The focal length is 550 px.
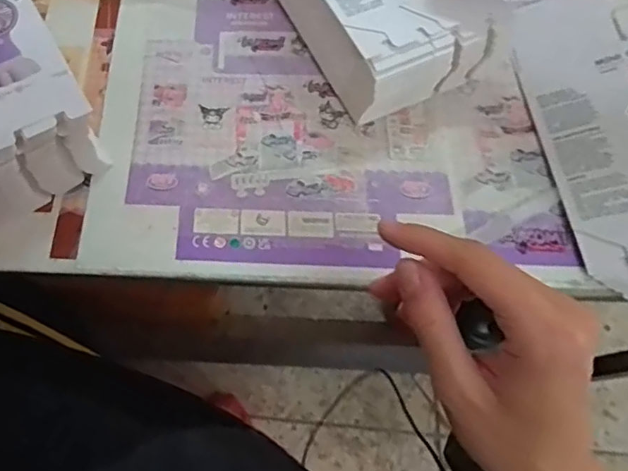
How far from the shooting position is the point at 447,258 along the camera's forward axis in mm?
263

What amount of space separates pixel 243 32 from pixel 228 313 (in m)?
0.712

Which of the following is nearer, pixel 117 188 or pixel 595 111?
pixel 117 188

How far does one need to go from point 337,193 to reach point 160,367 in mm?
697

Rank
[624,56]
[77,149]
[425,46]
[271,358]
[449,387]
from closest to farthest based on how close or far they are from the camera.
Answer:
[449,387], [77,149], [425,46], [624,56], [271,358]

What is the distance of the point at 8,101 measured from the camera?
363 millimetres

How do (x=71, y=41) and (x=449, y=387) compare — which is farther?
(x=71, y=41)

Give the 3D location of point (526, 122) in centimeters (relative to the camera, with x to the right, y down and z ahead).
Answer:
(17.6, -10.1, 50.8)

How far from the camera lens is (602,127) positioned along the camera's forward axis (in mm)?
482

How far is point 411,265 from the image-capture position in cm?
27.4

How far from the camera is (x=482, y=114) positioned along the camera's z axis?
0.508 meters

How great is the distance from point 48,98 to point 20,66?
39 mm

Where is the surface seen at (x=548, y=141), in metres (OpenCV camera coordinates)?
(0.189, -0.083, 0.498)

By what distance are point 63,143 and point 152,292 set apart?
570mm

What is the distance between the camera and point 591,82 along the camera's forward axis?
1.629 feet

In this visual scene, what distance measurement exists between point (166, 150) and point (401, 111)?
21.1cm

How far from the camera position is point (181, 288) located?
95.2cm

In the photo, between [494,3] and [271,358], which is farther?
[271,358]

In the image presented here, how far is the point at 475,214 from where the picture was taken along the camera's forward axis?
18.62 inches

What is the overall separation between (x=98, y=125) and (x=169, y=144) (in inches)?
2.75

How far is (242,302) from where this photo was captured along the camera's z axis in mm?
1129

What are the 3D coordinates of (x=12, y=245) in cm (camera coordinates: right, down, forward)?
(-24.4, 0.9, 41.4)

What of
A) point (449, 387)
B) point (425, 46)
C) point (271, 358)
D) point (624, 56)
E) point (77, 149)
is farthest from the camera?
point (271, 358)
